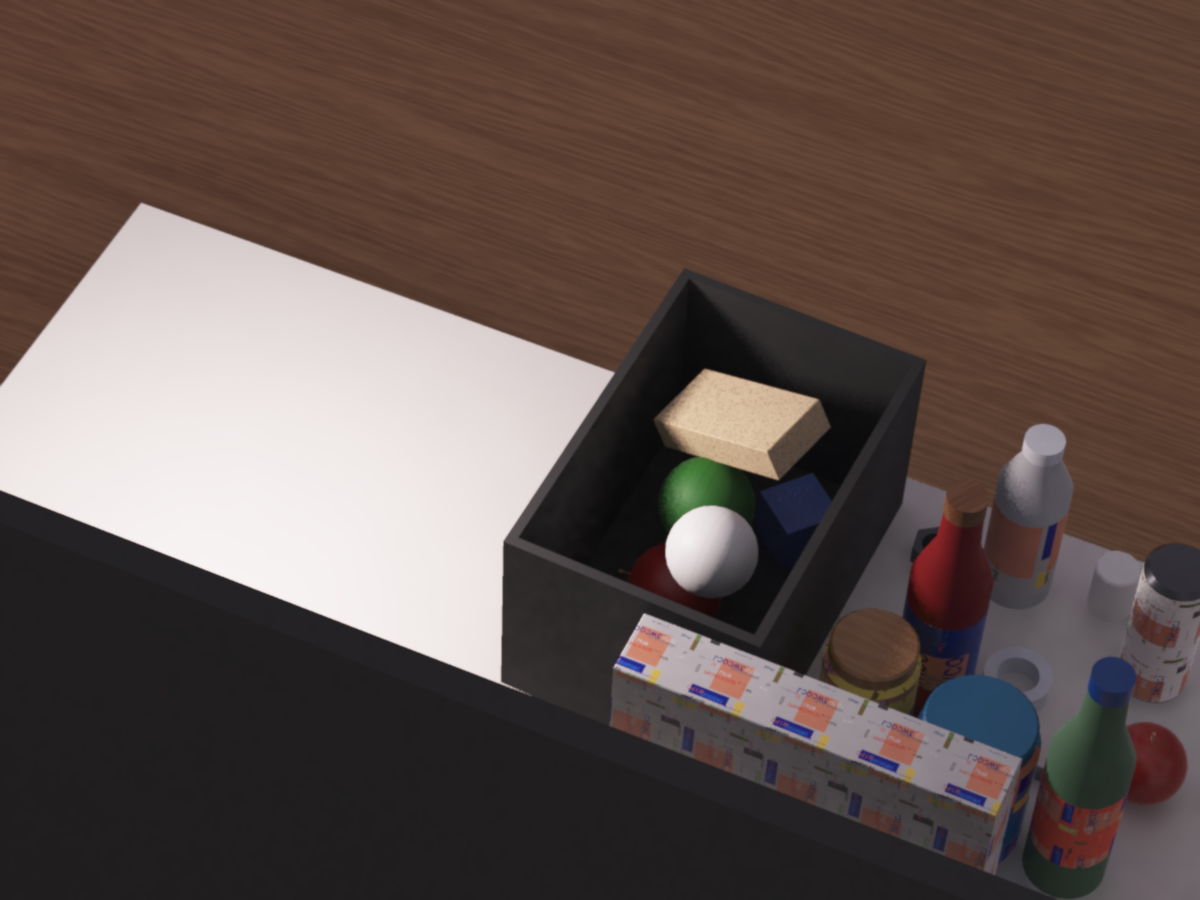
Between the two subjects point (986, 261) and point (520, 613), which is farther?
point (986, 261)

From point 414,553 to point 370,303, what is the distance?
264 millimetres

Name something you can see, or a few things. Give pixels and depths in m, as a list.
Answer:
- can (1164,622): 2.320 m
- box (742,423): 2.341 m

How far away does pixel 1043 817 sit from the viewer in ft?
7.331

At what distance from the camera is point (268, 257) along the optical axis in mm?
2661

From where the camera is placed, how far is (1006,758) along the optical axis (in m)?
2.141

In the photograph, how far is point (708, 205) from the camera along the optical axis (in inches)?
159.12

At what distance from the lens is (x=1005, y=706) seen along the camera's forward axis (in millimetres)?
2231

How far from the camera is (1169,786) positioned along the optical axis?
230.6cm

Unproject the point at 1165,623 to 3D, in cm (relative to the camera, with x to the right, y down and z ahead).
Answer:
(41.0, 12.6, 232.0)

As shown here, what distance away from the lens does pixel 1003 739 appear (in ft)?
7.261

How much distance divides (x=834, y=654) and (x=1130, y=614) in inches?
9.97

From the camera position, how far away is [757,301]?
7.928 feet

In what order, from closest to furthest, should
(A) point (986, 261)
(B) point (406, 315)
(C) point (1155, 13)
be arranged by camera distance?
(B) point (406, 315)
(A) point (986, 261)
(C) point (1155, 13)

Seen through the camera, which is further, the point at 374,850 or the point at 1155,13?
the point at 1155,13

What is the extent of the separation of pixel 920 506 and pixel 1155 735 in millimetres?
299

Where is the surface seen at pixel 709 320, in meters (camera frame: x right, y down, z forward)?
(0.084, -0.099, 2.453)

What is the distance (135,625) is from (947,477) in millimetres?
2117
